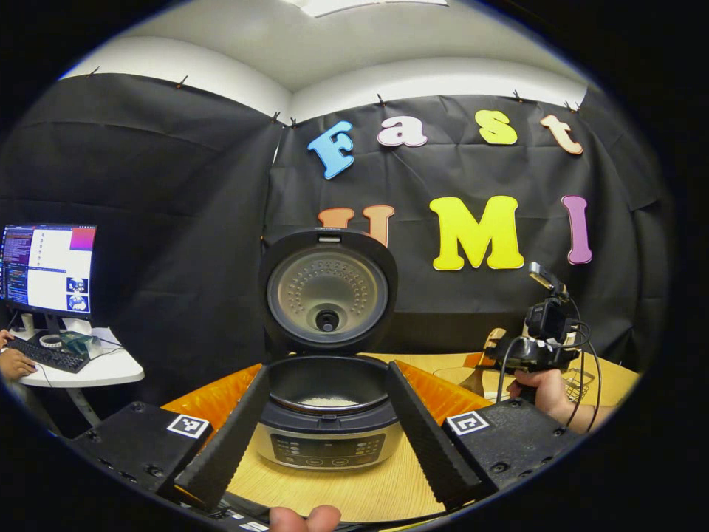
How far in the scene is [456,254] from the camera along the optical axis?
2.434 feet

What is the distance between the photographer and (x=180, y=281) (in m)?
0.690

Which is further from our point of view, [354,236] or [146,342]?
[146,342]

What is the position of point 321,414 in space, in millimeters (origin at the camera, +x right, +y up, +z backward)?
(-30, -176, -199)

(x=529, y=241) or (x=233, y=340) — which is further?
(x=233, y=340)

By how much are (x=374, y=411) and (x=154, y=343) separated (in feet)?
2.759

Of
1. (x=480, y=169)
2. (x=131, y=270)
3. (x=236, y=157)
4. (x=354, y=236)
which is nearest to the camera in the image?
(x=354, y=236)

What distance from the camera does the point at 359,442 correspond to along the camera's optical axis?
171 millimetres

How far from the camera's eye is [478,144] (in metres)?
0.713

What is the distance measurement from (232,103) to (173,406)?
4.369 feet

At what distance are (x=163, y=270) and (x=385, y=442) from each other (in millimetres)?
879

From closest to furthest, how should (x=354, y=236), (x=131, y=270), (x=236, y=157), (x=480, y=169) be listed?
1. (x=354, y=236)
2. (x=131, y=270)
3. (x=480, y=169)
4. (x=236, y=157)

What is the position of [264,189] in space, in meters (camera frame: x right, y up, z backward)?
(-0.428, 0.426, -1.026)

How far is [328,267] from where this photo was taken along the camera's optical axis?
34.3 centimetres

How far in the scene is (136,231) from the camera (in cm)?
53.7

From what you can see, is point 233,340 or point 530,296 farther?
point 233,340

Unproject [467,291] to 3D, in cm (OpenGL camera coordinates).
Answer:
(37.9, -9.5, -72.0)

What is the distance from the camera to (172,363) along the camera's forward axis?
0.611 m

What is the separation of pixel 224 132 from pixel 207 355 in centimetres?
110.4

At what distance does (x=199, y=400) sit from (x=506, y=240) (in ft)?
2.793

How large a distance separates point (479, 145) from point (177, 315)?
4.491ft

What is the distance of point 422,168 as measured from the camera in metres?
0.810

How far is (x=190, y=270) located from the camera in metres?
0.725
